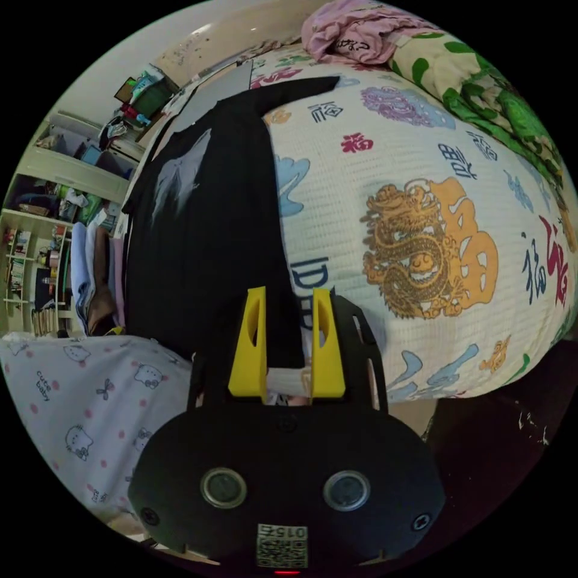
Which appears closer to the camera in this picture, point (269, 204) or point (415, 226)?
point (415, 226)

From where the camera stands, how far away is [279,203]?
1.095 ft

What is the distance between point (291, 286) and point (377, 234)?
0.620ft

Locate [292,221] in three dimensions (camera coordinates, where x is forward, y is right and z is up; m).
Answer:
(0.324, 0.007, 0.158)

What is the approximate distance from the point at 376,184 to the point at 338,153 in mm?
119

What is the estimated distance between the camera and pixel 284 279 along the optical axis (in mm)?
330

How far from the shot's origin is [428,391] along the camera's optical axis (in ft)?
0.85

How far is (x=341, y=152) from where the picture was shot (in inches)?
11.39

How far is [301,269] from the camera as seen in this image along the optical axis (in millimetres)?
321

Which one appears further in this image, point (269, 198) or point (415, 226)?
point (269, 198)

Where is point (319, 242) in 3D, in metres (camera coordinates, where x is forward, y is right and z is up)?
(0.309, 0.057, 0.107)

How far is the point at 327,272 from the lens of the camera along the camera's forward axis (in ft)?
1.01

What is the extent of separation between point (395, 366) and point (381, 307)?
11.9 centimetres

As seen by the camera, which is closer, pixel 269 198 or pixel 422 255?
pixel 422 255

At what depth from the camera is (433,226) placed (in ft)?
0.75

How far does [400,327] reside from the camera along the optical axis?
10.38 inches

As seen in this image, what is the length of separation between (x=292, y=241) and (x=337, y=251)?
0.09 m

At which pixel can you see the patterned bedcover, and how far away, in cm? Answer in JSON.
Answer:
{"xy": [421, 241], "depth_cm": 24.0}
